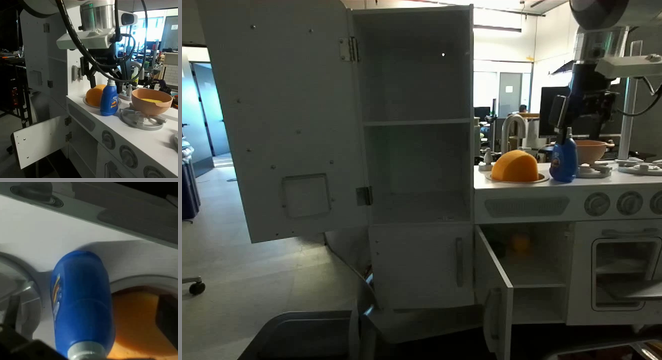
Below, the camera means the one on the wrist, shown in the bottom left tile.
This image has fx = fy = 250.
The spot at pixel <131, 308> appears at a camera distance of 0.273 metres.
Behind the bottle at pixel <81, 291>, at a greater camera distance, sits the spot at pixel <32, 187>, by 0.061 metres.
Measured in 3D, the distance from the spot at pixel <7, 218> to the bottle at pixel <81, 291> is 0.097 metres.
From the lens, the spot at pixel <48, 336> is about 0.294 metres away.
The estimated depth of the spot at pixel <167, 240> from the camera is 0.265 metres.
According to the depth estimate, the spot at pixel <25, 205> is 0.216 metres from the camera.
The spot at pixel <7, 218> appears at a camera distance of 0.219 metres.
